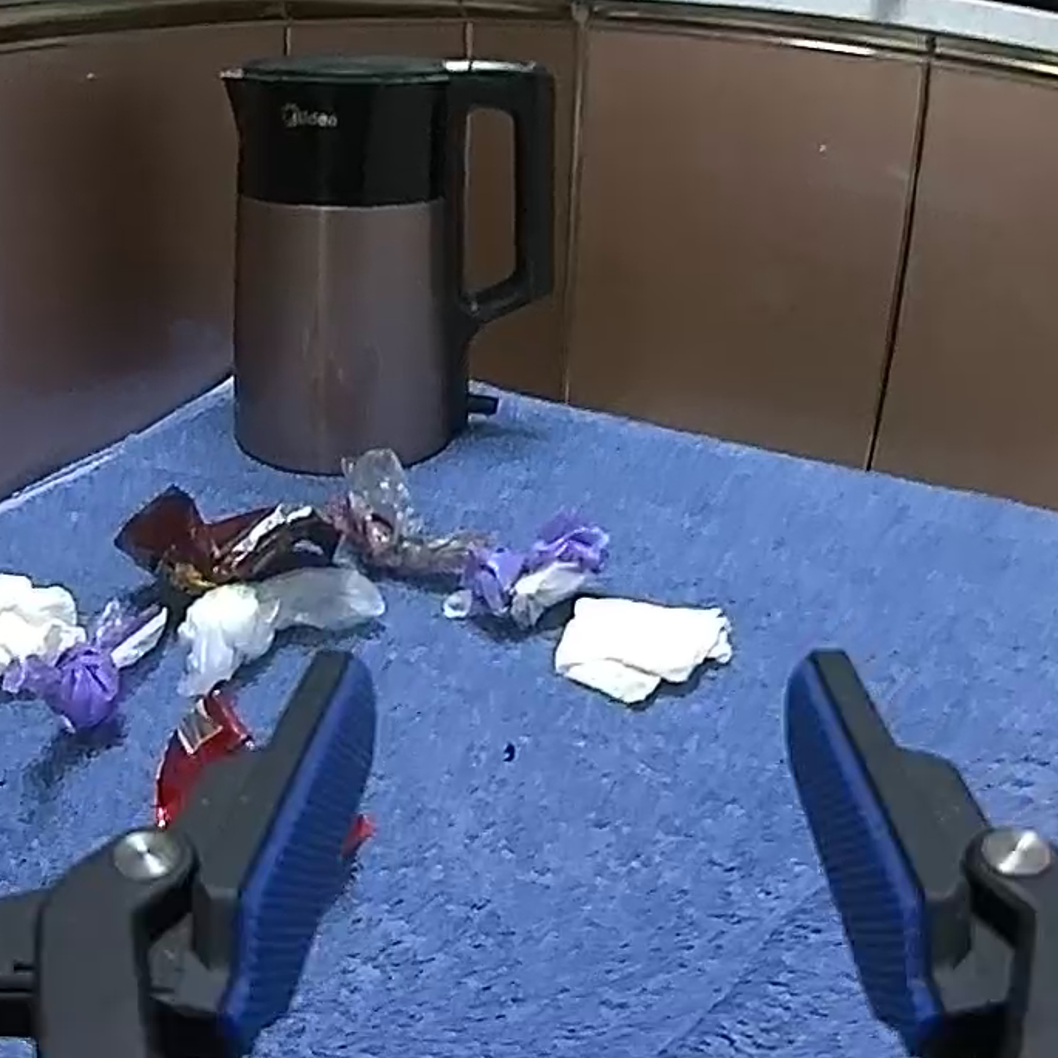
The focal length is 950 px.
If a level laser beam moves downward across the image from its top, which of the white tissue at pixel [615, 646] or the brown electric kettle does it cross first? the brown electric kettle
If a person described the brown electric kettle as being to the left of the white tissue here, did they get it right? yes
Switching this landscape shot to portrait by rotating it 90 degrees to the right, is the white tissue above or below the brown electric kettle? below
